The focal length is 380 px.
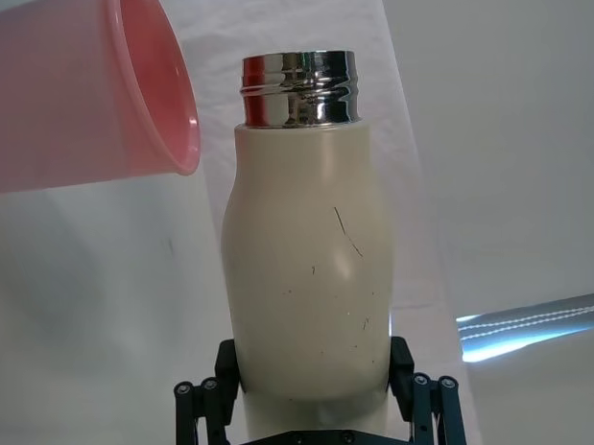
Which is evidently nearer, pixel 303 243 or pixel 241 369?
pixel 303 243

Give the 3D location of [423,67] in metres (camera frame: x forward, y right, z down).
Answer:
(0.704, 0.236, -0.289)

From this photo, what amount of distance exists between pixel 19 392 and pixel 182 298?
19.3 centimetres

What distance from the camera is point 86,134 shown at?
0.360 feet

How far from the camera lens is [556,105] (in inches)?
27.84

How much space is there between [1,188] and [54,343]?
75 mm

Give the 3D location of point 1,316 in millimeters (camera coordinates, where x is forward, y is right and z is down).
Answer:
(142, -112, 36)

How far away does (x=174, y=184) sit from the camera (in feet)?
1.26

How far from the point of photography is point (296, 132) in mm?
116

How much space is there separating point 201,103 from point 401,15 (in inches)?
15.85

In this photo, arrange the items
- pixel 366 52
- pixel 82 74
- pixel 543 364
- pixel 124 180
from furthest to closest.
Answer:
1. pixel 543 364
2. pixel 366 52
3. pixel 124 180
4. pixel 82 74

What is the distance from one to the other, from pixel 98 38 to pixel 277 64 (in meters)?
0.05

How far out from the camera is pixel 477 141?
72.1cm

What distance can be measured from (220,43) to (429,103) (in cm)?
39.5

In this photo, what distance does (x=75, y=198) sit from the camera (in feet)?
0.68

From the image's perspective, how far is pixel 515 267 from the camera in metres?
0.74

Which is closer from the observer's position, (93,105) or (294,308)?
(93,105)

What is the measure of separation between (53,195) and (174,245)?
0.16 m

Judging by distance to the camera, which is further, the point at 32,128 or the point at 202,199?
the point at 202,199

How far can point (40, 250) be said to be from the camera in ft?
0.56

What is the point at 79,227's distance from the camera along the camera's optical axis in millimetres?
205

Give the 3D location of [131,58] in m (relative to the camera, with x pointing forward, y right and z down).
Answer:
(0.149, -0.065, -0.065)

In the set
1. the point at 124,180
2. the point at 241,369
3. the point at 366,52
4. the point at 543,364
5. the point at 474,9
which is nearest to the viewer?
the point at 241,369
